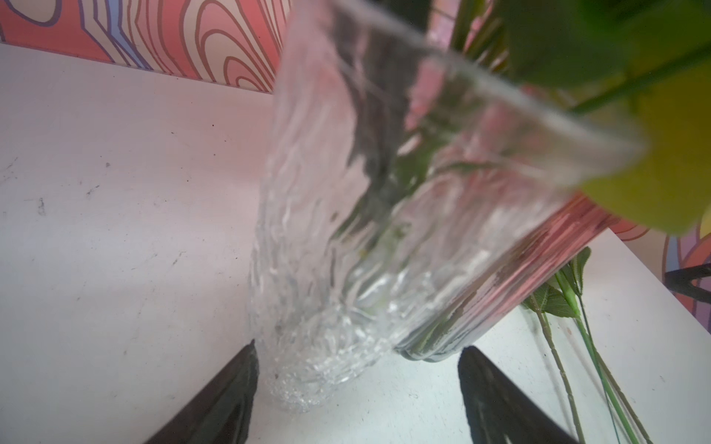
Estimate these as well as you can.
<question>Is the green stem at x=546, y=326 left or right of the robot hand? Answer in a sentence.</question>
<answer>With the gripper as reference, the green stem at x=546, y=326 sits to the right.</answer>
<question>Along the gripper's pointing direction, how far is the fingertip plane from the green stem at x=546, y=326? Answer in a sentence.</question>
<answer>Along where the gripper points, the separation between its tips and the green stem at x=546, y=326 is 5.2 in.</answer>
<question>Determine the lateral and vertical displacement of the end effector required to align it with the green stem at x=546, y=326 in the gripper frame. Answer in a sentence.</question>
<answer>To center the green stem at x=546, y=326 on the tool axis, the gripper moves 8.2 in to the right and 5.3 in down.</answer>
